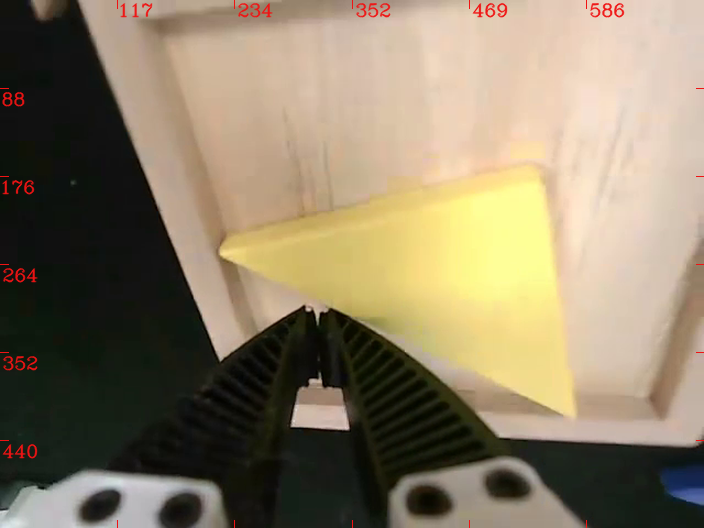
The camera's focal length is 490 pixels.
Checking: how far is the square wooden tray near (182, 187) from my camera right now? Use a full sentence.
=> The camera is separated from the square wooden tray near (182, 187) by 10.9 cm.
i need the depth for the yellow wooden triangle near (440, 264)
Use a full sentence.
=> Looking through the camera, the yellow wooden triangle near (440, 264) is about 11.0 cm away.
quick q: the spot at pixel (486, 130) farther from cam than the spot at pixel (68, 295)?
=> No
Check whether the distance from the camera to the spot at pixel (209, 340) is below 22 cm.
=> Yes
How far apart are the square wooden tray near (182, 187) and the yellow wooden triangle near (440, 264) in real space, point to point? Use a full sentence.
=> The 3D distance between the square wooden tray near (182, 187) and the yellow wooden triangle near (440, 264) comes to 5.9 cm.
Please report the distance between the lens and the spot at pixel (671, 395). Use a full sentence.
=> The spot at pixel (671, 395) is at a depth of 12.2 cm.
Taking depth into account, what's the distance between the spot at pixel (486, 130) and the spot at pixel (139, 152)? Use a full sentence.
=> The spot at pixel (486, 130) and the spot at pixel (139, 152) are 7.1 cm apart.
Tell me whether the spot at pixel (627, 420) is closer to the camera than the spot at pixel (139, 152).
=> No
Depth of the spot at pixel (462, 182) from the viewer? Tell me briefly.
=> The depth of the spot at pixel (462, 182) is 10.2 cm.
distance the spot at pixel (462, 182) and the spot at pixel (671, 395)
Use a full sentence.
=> The spot at pixel (671, 395) lies at a distance from the spot at pixel (462, 182) of about 7.7 cm.
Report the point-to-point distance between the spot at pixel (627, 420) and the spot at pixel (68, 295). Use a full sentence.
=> The distance of the spot at pixel (627, 420) from the spot at pixel (68, 295) is about 15.3 cm.
